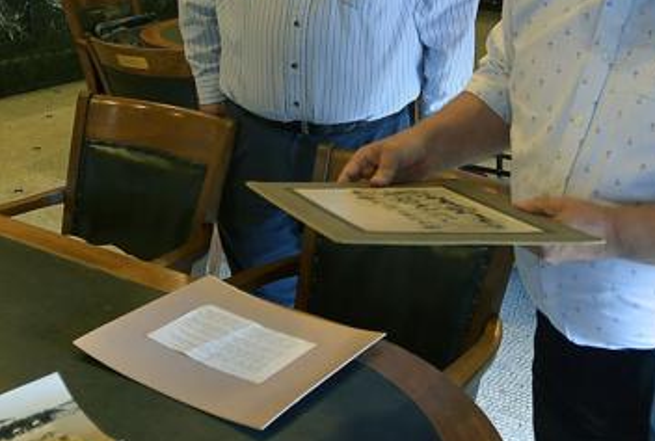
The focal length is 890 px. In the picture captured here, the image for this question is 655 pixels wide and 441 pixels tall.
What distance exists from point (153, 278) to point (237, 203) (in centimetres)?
70

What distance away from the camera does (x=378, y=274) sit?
1.70m

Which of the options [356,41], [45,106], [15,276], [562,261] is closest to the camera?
[562,261]

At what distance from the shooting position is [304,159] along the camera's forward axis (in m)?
2.13

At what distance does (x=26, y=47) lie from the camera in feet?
19.0

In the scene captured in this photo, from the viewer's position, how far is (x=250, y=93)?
215 cm

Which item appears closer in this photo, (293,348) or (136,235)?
(293,348)

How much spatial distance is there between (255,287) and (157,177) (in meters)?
0.41

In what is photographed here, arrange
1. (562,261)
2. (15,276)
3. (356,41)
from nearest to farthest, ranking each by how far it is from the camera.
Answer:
(562,261) → (15,276) → (356,41)

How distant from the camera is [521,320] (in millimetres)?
2970

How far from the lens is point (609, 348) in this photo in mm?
1126

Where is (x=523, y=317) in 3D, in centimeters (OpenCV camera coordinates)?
(66, 32, 300)

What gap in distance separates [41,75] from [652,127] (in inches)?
216

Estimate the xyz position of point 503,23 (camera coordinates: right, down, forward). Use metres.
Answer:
(0.26, -0.29, 1.29)

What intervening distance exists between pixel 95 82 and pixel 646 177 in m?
2.73

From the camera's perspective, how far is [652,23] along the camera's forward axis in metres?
0.99

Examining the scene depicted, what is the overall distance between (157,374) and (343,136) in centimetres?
98

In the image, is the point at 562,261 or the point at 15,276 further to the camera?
the point at 15,276

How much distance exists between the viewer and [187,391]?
1196 mm

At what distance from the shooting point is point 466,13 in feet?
6.95

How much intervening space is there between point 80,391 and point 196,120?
0.91m

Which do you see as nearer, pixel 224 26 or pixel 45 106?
pixel 224 26

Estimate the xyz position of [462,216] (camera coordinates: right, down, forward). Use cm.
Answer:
(17, 0, 109)
